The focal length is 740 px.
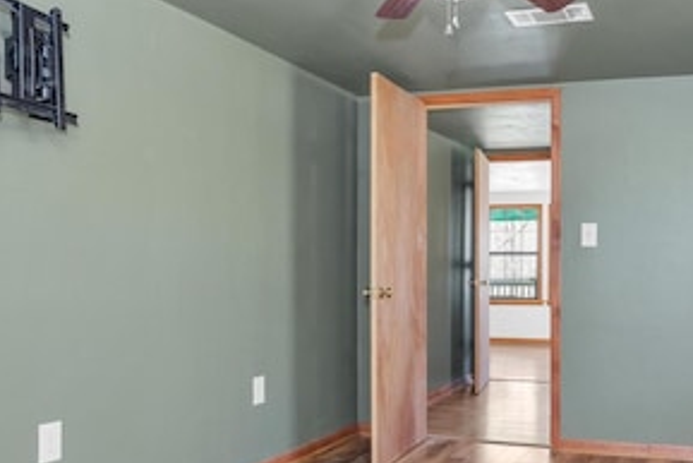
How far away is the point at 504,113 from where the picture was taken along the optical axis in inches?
202

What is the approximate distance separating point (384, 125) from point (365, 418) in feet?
6.10

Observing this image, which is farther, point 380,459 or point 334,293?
point 334,293

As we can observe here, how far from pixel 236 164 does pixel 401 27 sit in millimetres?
1006

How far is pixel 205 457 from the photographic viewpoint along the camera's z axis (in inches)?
132

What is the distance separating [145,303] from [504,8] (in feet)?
6.10

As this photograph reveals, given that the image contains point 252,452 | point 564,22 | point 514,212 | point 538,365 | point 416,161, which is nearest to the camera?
point 564,22

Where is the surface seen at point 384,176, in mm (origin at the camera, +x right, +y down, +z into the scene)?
(218, -280, 3892)

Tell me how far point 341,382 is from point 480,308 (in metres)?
2.19

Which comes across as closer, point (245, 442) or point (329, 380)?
point (245, 442)

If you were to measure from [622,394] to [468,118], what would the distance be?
2.35 metres

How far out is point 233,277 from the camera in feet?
11.9

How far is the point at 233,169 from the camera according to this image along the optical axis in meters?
3.64

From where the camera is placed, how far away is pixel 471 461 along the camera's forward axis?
12.5 feet

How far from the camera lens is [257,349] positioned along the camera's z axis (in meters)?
3.75

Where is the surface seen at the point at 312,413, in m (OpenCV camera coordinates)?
(-0.17, 1.03, 4.16)

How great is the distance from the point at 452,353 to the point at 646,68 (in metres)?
3.23

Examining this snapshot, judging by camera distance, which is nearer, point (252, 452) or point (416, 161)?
point (252, 452)

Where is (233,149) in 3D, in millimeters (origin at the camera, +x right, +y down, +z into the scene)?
(-495, -369, 3648)

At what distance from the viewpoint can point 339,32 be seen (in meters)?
3.46

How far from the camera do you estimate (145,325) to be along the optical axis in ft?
10.2

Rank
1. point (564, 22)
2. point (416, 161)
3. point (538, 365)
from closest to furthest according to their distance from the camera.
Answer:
point (564, 22)
point (416, 161)
point (538, 365)

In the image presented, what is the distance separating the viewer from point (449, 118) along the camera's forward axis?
537cm
